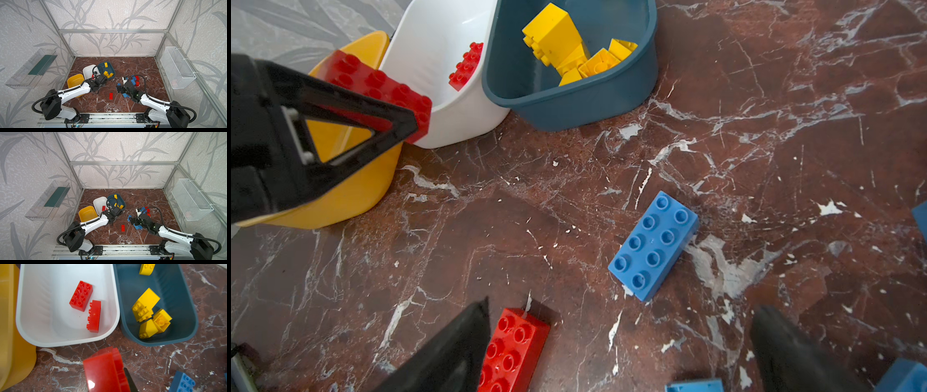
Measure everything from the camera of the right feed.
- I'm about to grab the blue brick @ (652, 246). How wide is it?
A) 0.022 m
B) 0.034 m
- B
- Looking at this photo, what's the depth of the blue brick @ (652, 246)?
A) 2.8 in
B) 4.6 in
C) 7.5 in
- C
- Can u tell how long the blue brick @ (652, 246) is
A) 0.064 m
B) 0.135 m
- A
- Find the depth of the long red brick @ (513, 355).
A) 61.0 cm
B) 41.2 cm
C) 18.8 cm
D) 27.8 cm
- C
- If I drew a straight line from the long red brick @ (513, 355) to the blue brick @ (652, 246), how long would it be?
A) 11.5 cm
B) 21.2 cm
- A
